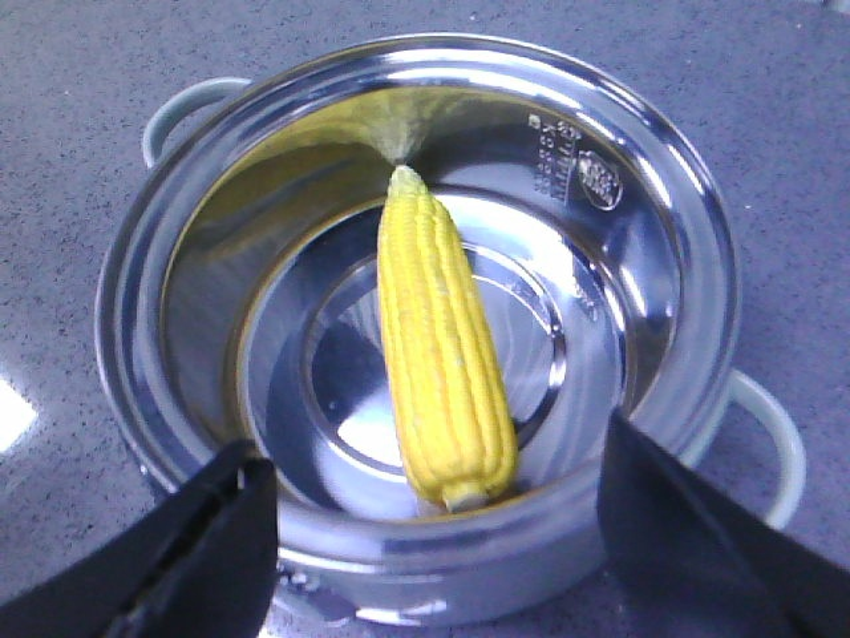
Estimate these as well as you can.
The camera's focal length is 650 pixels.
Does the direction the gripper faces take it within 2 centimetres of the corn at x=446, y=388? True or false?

False

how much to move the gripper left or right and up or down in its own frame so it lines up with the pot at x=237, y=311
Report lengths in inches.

Left 3.6 inches and down 1.7 inches

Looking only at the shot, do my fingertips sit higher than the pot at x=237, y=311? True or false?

False

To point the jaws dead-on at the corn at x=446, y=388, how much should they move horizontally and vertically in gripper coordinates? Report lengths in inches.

Right 0.2 inches and down 2.0 inches

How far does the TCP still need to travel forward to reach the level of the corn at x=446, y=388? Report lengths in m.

0.132 metres

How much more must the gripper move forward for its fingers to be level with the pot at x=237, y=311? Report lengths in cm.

19.2 centimetres

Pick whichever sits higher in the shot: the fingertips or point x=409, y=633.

The fingertips

